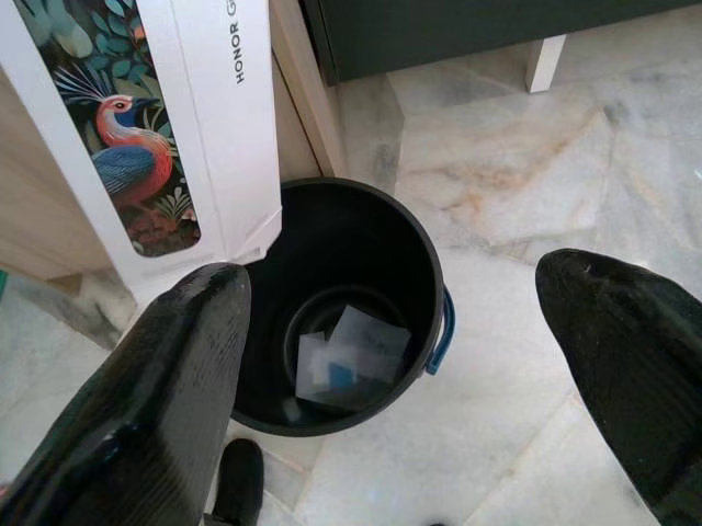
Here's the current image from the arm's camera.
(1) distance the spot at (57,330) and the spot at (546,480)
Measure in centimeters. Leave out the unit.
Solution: 89.7
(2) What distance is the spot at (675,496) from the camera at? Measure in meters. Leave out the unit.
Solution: 0.065
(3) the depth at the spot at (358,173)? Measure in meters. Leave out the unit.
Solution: 0.857
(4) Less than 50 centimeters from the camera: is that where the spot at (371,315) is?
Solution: No
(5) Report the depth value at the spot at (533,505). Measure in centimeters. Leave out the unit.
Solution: 61.5
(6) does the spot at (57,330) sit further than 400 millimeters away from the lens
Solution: Yes
